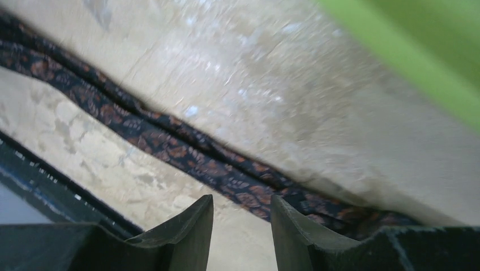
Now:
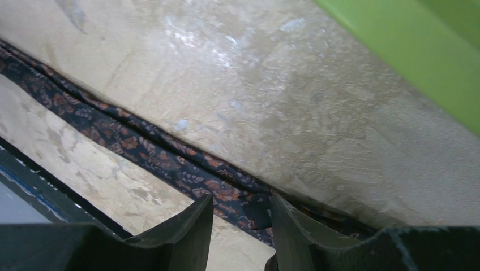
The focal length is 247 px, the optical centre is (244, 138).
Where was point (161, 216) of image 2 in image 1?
[164, 201]
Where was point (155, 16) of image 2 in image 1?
[177, 18]
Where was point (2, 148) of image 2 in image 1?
[1, 142]
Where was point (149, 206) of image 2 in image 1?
[153, 192]
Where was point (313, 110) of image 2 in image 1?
[306, 96]
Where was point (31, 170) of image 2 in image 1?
[31, 163]
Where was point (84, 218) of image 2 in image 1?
[83, 210]
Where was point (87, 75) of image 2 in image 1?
[106, 68]
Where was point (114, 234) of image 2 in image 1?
[114, 223]
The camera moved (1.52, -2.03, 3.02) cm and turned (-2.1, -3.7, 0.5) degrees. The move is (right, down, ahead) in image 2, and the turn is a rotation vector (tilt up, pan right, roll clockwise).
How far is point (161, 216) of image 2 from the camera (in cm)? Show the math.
Match in image 1: (164, 201)
Lens distortion: small
With the camera's turn undone = (164, 201) rotated by (2.1, 3.7, -0.5) degrees = (182, 191)
Shift in y = 191 − 216 = -25 px
Pixels from centre = 191 − 138 = 53 px
Depth = (focal length × move down − pixels from centre × move ahead) / shift = (247 × (-2.03) − 53 × 3.02) / (-25) = (-501.41 − 160.06) / (-25) = -661.47 / (-25) = 26.5 cm
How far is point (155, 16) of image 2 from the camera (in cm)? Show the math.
Match in image 1: (177, 18)
Lens distortion: small
With the camera's turn undone = (177, 18) rotated by (2.1, 3.7, -0.5) degrees = (192, 9)
Shift in x = 192 − 155 = 37 px
Pixels from centre = 192 − 244 = -52 px
Depth = (focal length × move right − pixels from centre × move ahead) / shift = (247 × 1.52 − (-52) × 3.02) / 37 = (375.44 − (-157.04)) / 37 = 532.48 / 37 = 14.4 cm
